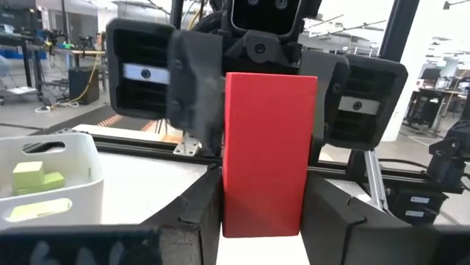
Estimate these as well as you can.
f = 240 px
(1) To tow the yellow-green block at (x=28, y=171) toward the nearer side edge of the picture, do you pull it left?
Solution: yes
(2) Tearing strips off a print of this image starting at its bottom, which of the yellow-green block at (x=28, y=171) or the red block at (x=269, y=99) is torn away first?
Solution: the yellow-green block
(3) If this image were rotated 180 degrees, on which side of the red block at (x=269, y=99) would the yellow-green block at (x=28, y=171) be, right or left?
Solution: right
(4) Would a student be correct in claiming the camera is closer to the red block at (x=269, y=99) than to the yellow-green block at (x=28, y=171)?
Solution: yes
(5) For the yellow-green block at (x=28, y=171) and the red block at (x=269, y=99) to be equally far from the camera by moving only the red block at (x=269, y=99), should the red block at (x=269, y=99) go away from the camera or toward the camera?
Solution: away from the camera
